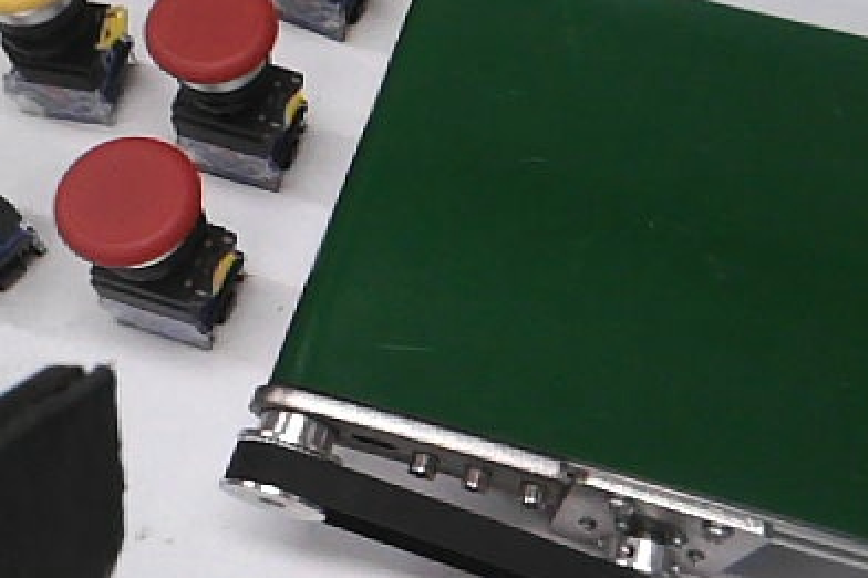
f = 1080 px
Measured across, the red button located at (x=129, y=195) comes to 4 centimeters.
